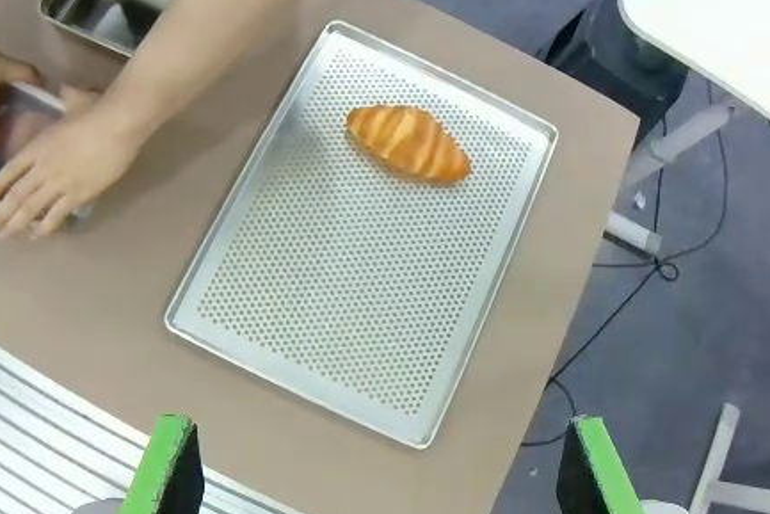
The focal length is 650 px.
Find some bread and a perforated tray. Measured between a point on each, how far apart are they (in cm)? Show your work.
Bread: at (408, 143), depth ≈ 67.7 cm
Perforated tray: at (344, 308), depth ≈ 67.9 cm
Difference across the image ≈ 18.7 cm
Depth difference = 67.9 - 67.7 = 0.2 cm
Total distance = sqrt(difference across the image^2 + depth difference^2) = sqrt(18.7^2 + 0.2^2) = 18.7 cm
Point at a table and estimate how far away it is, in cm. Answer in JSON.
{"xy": [40, 308], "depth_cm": 63.6}
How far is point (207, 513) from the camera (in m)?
0.741
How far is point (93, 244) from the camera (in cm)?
65.9
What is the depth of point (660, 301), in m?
1.693
